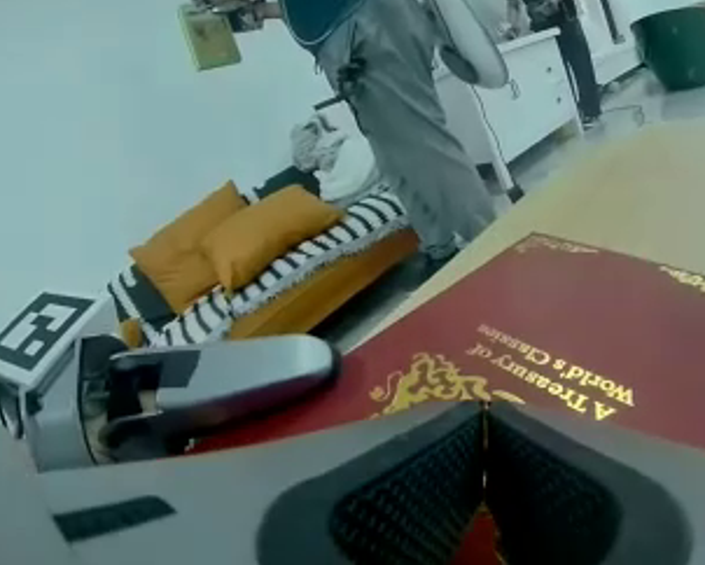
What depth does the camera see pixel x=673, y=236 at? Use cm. Its depth is about 28.3 cm.
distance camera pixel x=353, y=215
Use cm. 140.7 cm, roughly.
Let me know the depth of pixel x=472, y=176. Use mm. It's roughly 994 mm from the lens.
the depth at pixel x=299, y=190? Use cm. Roughly 158.9 cm.
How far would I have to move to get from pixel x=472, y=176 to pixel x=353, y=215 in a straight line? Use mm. Around 545 mm.
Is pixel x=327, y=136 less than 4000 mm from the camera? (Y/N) Y.
